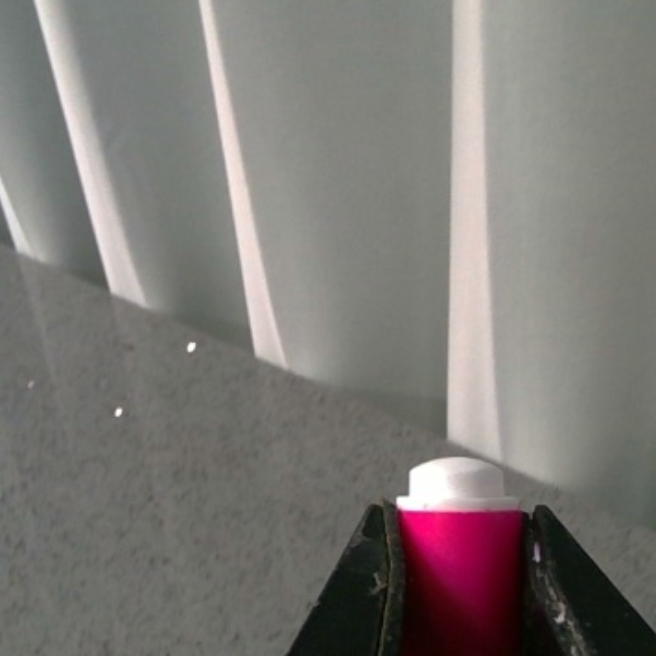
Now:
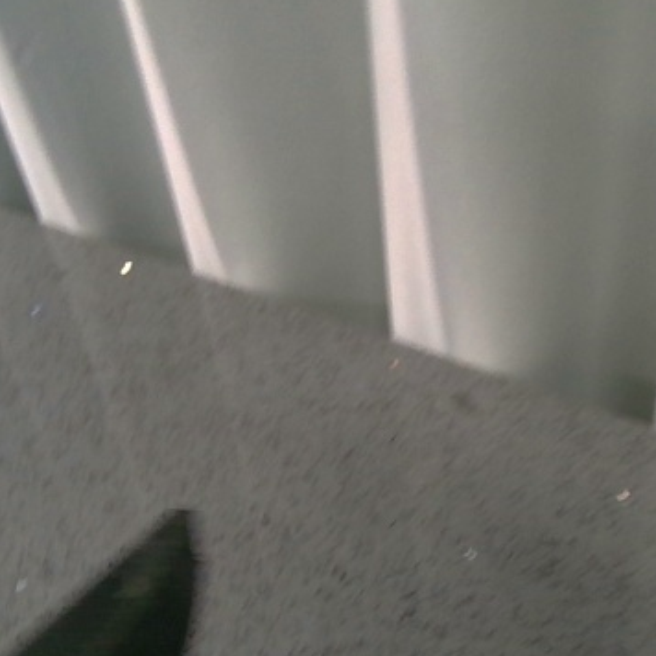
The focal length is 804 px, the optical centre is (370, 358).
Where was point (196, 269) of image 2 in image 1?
[258, 356]
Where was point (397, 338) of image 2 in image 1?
[452, 440]
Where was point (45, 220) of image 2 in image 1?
[115, 292]
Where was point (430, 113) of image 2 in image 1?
[506, 241]
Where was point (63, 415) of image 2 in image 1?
[126, 493]
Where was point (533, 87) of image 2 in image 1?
[606, 222]
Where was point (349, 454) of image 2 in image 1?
hidden
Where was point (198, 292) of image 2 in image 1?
[260, 376]
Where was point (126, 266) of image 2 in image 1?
[191, 345]
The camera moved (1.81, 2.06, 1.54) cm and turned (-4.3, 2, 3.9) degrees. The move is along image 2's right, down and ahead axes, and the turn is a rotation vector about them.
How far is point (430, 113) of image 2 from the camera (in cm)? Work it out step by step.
In image 1: (506, 241)
Lens distortion: small
Without the rotation = (506, 241) rotated by (4.3, -2, -3.9) degrees = (469, 171)
Shift in y = 171 - 113 = 58 px
Pixels from centre = 171 - 358 = -187 px
Depth = (focal length * move down - pixels from centre * move ahead) / shift = (804 * 2.06 - (-187) * 1.54) / 58 = (1656.24 - (-287.98)) / 58 = 1944.22 / 58 = 33.5 cm
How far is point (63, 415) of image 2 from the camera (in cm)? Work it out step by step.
In image 1: (126, 493)
Lens distortion: small
Without the rotation = (126, 493) rotated by (4.3, -2, -3.9) degrees = (106, 450)
Shift in x = 106 - 63 = 43 px
Pixels from centre = 106 - 370 = -264 px
Depth = (focal length * move right - pixels from centre * move ahead) / shift = (804 * 1.81 - (-264) * 1.54) / 43 = (1455.24 - (-406.56)) / 43 = 1861.8 / 43 = 43.3 cm
